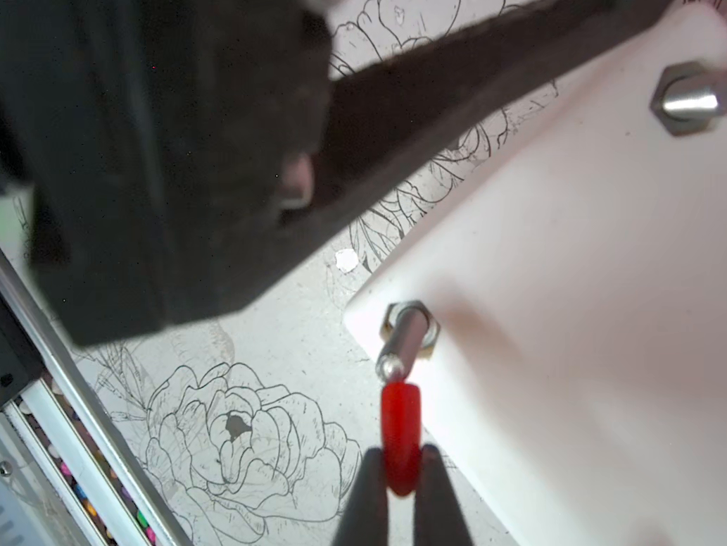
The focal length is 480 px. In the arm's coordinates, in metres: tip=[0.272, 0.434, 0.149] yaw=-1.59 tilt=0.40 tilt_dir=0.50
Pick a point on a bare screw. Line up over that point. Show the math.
Bare screw: pixel (405, 335)
Spot straight below the gripper: (422, 405)
Error right in the image ≈ -0.002 m
Error up in the image ≈ 0.021 m
Image right, in the arm's axes = (cos(yaw), sin(yaw)) = (cos(-1.59), sin(-1.59)) = (-0.019, -1.000)
Image up, in the arm's axes = (-sin(yaw), cos(yaw)) = (1.000, -0.019)
Move = error right * image right + error up * image up = -0.002 * (-0.019, -1.000) + 0.021 * (1.000, -0.019) = (0.021, 0.002) m
Target = tip + move = (0.272, 0.434) + (0.021, 0.002) = (0.293, 0.436) m
Distance to move = sqrt(0.021^2 + 0.002^2) = 0.021 m
Lined up already (within 0.02 m)? 0.021 >= 0.02, so no
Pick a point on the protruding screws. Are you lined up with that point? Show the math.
Protruding screws: pixel (700, 94)
Spot straight below the gripper: (422, 405)
Error right in the image ≈ 0.056 m
Error up in the image ≈ 0.071 m
Image right, in the arm's axes = (cos(yaw), sin(yaw)) = (cos(-1.59), sin(-1.59)) = (-0.019, -1.000)
Image up, in the arm's axes = (-sin(yaw), cos(yaw)) = (1.000, -0.019)
Move = error right * image right + error up * image up = 0.056 * (-0.019, -1.000) + 0.071 * (1.000, -0.019) = (0.070, -0.057) m
Target = tip + move = (0.272, 0.434) + (0.070, -0.057) = (0.342, 0.377) m
Distance to move = sqrt(0.070^2 + (-0.057)^2) = 0.090 m
Lined up (within 0.02 m)? 0.090 >= 0.02, so no
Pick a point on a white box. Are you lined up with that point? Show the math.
White box: pixel (686, 303)
Spot straight below the gripper: (422, 405)
Error right in the image ≈ 0.058 m
Error up in the image ≈ 0.029 m
Image right, in the arm's axes = (cos(yaw), sin(yaw)) = (cos(-1.59), sin(-1.59)) = (-0.019, -1.000)
Image up, in the arm's axes = (-sin(yaw), cos(yaw)) = (1.000, -0.019)
Move = error right * image right + error up * image up = 0.058 * (-0.019, -1.000) + 0.029 * (1.000, -0.019) = (0.028, -0.059) m
Target = tip + move = (0.272, 0.434) + (0.028, -0.059) = (0.300, 0.375) m
Distance to move = sqrt(0.028^2 + (-0.059)^2) = 0.065 m
Lined up (within 0.02 m)? 0.065 >= 0.02, so no
